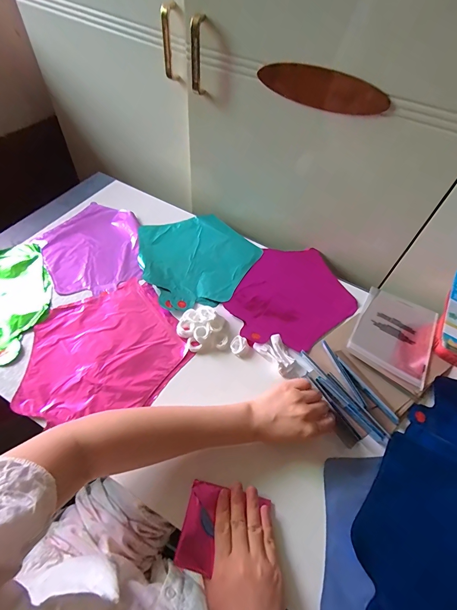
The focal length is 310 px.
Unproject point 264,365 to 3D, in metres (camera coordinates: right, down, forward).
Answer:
(0.057, 0.096, 0.493)

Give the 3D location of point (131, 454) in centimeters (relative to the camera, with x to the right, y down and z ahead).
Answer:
(-10.9, 16.7, 34.8)

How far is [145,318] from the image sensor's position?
1.745 ft

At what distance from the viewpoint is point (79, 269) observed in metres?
0.590

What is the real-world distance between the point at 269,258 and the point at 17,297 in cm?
46.9

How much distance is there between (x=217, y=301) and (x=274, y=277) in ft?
0.423

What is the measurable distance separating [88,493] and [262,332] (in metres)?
0.385

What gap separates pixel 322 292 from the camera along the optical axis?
1.949 feet

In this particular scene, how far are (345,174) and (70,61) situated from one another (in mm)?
921

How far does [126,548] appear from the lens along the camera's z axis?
0.462 metres

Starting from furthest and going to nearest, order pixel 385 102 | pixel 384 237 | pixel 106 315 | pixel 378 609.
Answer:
pixel 384 237
pixel 106 315
pixel 385 102
pixel 378 609

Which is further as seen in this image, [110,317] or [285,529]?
[110,317]

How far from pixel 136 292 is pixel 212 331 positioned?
6.60 inches

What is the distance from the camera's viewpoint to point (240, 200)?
0.813 metres

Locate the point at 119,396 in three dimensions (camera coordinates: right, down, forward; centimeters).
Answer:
(-15.8, 13.2, 45.1)

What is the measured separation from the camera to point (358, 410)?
44.4 cm

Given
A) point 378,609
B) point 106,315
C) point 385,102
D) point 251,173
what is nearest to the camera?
point 378,609

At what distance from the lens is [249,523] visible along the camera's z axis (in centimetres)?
35.9

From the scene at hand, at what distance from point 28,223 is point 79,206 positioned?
0.113 m

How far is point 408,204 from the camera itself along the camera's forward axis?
0.624 metres

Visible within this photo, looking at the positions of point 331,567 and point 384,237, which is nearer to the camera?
point 331,567

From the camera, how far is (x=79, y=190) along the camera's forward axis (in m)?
0.762

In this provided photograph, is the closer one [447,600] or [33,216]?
[447,600]
